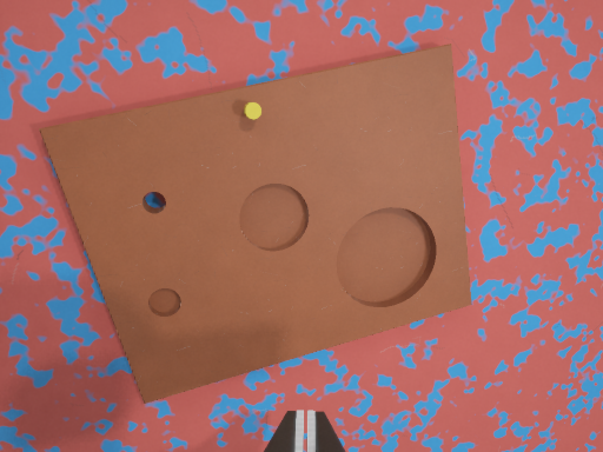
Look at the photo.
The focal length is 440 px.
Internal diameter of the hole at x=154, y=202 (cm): 0.8
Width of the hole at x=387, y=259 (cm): 4.2
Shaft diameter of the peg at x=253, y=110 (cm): 0.5
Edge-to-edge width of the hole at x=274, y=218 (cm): 2.5
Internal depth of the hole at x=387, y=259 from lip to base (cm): 0.5
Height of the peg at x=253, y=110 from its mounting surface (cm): 0.7
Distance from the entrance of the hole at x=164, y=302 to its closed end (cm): 0.3
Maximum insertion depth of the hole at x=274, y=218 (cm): 0.3
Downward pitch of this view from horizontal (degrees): 70
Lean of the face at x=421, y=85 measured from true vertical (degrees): 90
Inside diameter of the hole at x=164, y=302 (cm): 1.1
